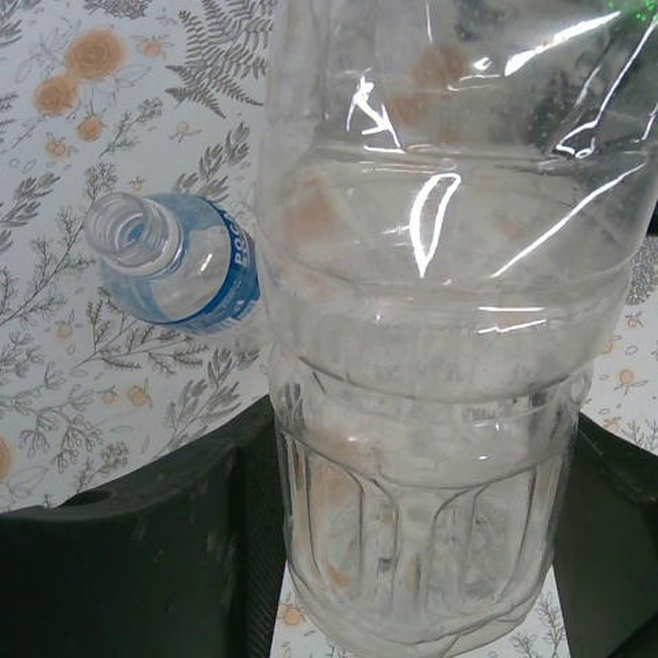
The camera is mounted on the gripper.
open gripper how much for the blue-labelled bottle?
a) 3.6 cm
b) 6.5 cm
b)
